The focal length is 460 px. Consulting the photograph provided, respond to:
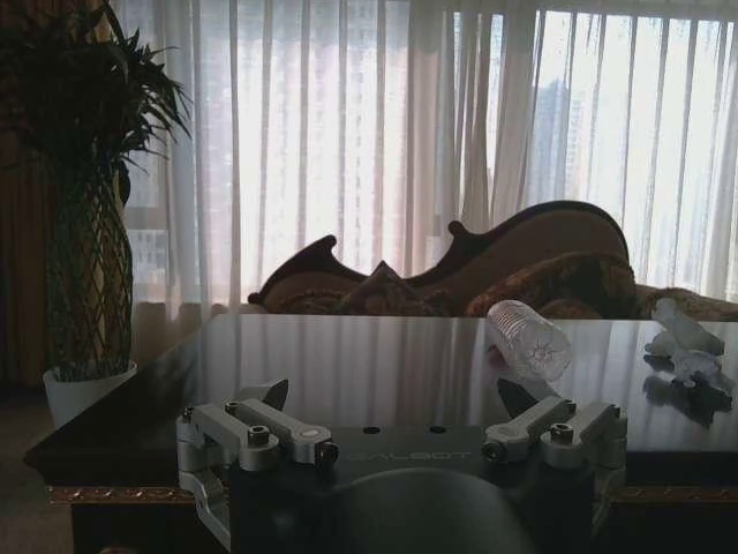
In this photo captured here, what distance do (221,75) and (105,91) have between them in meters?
0.89

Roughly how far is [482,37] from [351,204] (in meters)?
1.15

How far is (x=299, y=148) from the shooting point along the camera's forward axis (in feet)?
8.05

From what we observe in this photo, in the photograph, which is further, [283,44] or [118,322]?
[283,44]

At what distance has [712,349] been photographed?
21.14 inches

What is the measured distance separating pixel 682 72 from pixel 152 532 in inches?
128.04

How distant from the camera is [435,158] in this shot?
252.2 cm

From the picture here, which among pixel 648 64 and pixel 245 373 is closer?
pixel 245 373

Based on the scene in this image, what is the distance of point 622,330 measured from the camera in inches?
27.11

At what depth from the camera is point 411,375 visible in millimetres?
456

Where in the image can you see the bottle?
[529, 337]

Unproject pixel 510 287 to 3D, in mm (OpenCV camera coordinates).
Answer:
(549, 26, 1781)

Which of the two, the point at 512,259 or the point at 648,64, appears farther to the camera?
the point at 648,64

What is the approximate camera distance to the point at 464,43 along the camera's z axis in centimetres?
245.2

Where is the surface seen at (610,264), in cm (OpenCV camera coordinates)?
(93.6, -6.4, 175.9)

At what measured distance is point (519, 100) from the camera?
253.1 centimetres

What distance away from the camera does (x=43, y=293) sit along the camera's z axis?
7.462 feet

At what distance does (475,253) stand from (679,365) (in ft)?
5.04
